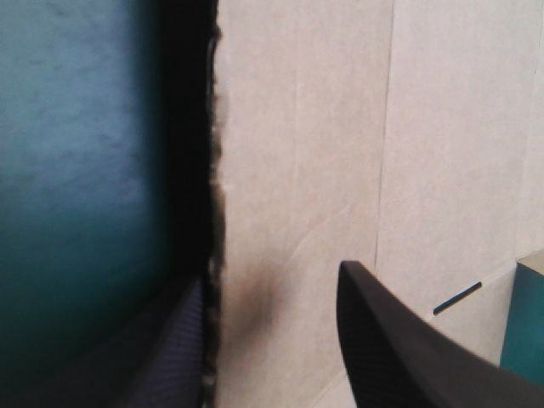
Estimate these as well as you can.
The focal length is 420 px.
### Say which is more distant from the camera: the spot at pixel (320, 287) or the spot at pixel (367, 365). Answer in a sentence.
When the spot at pixel (320, 287) and the spot at pixel (367, 365) are compared by camera distance, the farther is the spot at pixel (320, 287).

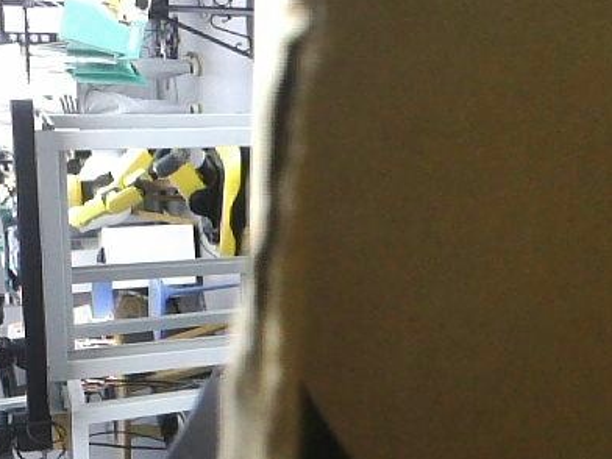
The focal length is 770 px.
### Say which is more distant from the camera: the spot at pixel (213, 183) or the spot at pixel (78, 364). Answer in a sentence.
When the spot at pixel (213, 183) and the spot at pixel (78, 364) are compared by camera distance, the farther is the spot at pixel (213, 183).

